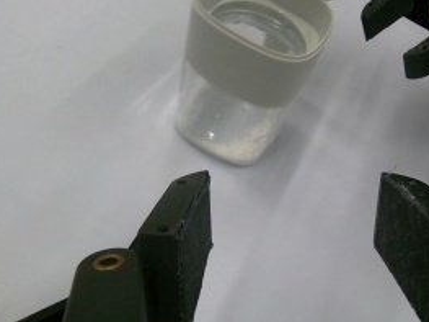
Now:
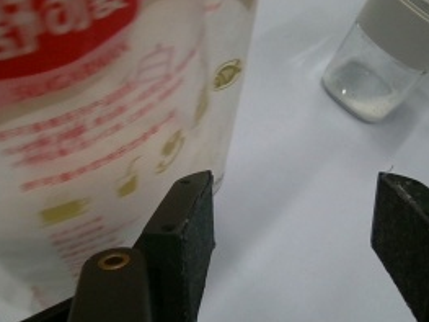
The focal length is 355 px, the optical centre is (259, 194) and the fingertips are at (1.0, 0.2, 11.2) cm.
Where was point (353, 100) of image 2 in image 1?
[217, 144]
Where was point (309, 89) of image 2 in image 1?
[160, 139]
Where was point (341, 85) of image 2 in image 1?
[200, 129]
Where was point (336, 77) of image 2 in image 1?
[189, 122]
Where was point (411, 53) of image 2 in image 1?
[259, 90]
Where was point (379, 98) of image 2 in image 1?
[245, 140]
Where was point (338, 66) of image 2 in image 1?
[187, 109]
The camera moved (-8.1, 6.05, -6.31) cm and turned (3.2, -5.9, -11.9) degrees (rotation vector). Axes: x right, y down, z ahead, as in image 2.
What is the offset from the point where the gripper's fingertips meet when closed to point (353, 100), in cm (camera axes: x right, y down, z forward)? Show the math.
Same point in image 1: (217, 144)
Lens distortion: small
With the camera's turn undone = (217, 144) rotated by (-3.2, 5.9, 11.9) degrees = (263, 160)
Disparity in x = 263 - 353 = -90 px
Pixels from centre = 263 - 259 = 4 px
Depth = (focal length * move right - pixels from centre * move ahead) / disparity = (355 * (-8.1) - 4 * (-6.31)) / (-90) = (-2875.5 - (-25.24)) / (-90) = -2850.26 / (-90) = 31.7 cm
Right of the camera = (x - centre x) * depth / focal length = (353 - 259) * 31.7 / 355 = 8.4 cm
Down from the camera = (y - centre y) * depth / focal length = (100 - 194) * 31.7 / 355 = -8.4 cm
From the fingertips = (right, down, depth) - fingertips = (8.4, -8.4, 31.7) - (1.0, 0.2, 11.2) = (7.4, -8.6, 20.5) cm
Is that point where the fingertips would close? no
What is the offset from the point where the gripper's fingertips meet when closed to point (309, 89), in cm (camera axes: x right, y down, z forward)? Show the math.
Same point in image 1: (160, 139)
Lens distortion: small
With the camera's turn undone = (160, 139) rotated by (-3.2, 5.9, 11.9) degrees = (210, 145)
Disparity in x = 210 - 309 = -99 px
Pixels from centre = 210 - 259 = -49 px
Depth = (focal length * move right - pixels from centre * move ahead) / disparity = (355 * (-8.1) - (-49) * (-6.31)) / (-99) = (-2875.5 - 309.19) / (-99) = -3184.69 / (-99) = 32.2 cm
Right of the camera = (x - centre x) * depth / focal length = (309 - 259) * 32.2 / 355 = 4.5 cm
Down from the camera = (y - centre y) * depth / focal length = (89 - 194) * 32.2 / 355 = -9.5 cm
From the fingertips = (right, down, depth) - fingertips = (4.5, -9.5, 32.2) - (1.0, 0.2, 11.2) = (3.5, -9.7, 21.0) cm
Is that point where the fingertips would close? no
